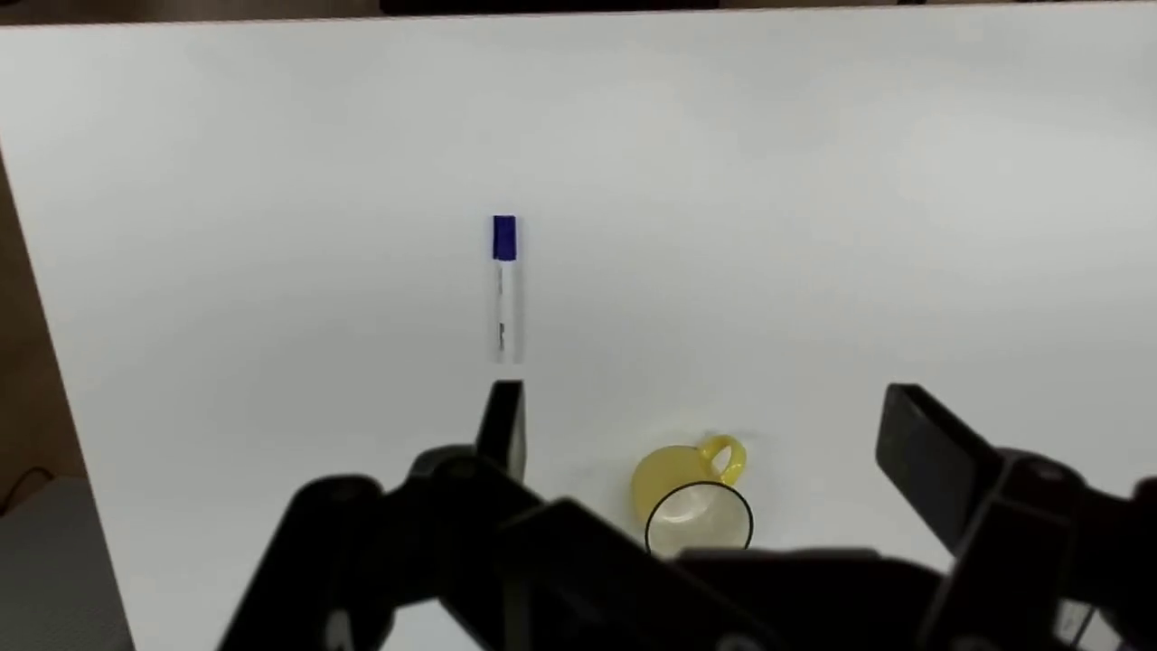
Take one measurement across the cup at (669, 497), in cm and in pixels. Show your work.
True span ≈ 9.5 cm
Endpoints: (633, 502), (736, 490)
Apparent span = √((736 − 633)² + (502 − 490)²) = 104 px
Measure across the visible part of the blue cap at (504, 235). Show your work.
True span ≈ 3.8 cm
Endpoints: (504, 215), (504, 260)
Apparent span = 260 − 215 = 45 px
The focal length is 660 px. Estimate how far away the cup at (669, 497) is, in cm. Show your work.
Depth = focal length × true span ÷ apparent span = 660 × 9.5 ÷ 104 = 60.3 cm
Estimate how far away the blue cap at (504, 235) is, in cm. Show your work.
Depth = focal length × true span ÷ apparent span = 660 × 3.8 ÷ 45 = 55.7 cm
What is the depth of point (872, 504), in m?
0.688
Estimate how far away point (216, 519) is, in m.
0.603
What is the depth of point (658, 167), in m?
0.570
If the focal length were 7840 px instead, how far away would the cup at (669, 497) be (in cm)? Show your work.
Depth = focal length × true span ÷ apparent span = 7840 × 9.5 ÷ 104 = 716.2 cm
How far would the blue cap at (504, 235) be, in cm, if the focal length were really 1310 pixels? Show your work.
Depth = focal length × true span ÷ apparent span = 1310 × 3.8 ÷ 45 = 110.6 cm
